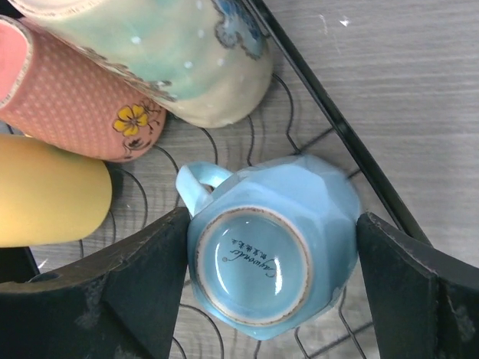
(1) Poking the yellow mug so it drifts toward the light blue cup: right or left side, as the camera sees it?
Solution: left
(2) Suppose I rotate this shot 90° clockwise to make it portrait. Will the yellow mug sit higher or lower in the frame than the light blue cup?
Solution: higher
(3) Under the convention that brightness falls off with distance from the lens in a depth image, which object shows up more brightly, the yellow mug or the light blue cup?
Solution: the light blue cup
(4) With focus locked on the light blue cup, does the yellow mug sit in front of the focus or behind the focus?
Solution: behind the focus
